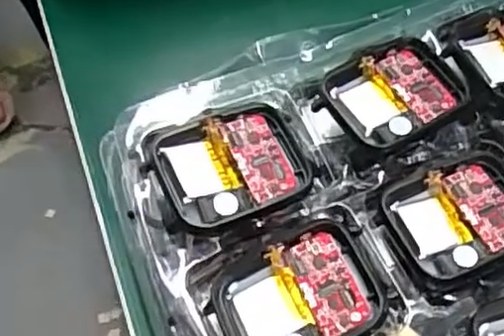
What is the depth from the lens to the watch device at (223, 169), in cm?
20.1
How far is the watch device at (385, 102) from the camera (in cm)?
22.0
